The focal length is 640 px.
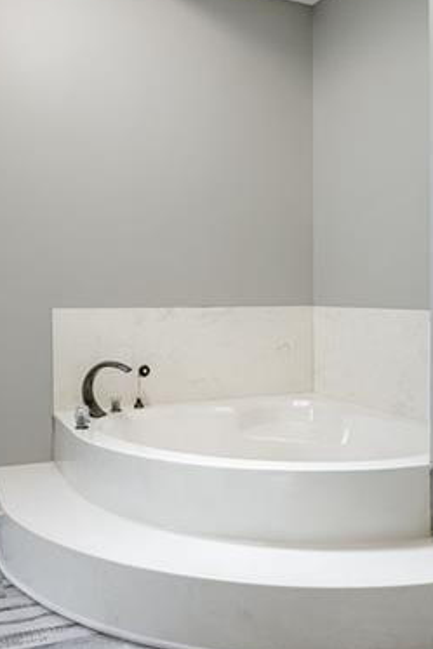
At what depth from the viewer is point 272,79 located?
10.9 feet

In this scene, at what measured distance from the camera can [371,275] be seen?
3.02m

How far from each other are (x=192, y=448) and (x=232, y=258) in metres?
0.99

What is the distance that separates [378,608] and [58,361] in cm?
179

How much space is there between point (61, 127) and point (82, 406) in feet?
4.23

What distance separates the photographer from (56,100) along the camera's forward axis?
290 centimetres

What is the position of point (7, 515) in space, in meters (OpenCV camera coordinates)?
(-0.72, 0.66, 2.28)

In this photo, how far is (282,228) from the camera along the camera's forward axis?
3.40m

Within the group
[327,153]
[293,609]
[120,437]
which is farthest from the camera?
[327,153]

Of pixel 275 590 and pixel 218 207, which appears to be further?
pixel 218 207

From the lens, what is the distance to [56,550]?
6.66ft

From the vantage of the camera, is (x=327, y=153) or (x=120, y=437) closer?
(x=120, y=437)

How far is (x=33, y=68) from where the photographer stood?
9.34ft

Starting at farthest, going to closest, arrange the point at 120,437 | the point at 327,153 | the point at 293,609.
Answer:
the point at 327,153 → the point at 120,437 → the point at 293,609

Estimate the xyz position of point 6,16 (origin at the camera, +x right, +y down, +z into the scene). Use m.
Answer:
(-0.94, -1.38, 2.78)

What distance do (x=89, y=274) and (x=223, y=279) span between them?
27.2 inches

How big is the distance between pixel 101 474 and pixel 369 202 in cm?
174

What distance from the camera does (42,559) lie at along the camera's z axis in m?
2.08

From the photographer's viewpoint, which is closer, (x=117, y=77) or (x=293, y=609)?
(x=293, y=609)

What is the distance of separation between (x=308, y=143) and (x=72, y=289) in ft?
4.98

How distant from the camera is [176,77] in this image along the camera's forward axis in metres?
3.12

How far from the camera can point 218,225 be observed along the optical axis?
3.25 metres

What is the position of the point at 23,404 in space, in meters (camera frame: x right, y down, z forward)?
(-0.86, 0.35, 2.90)
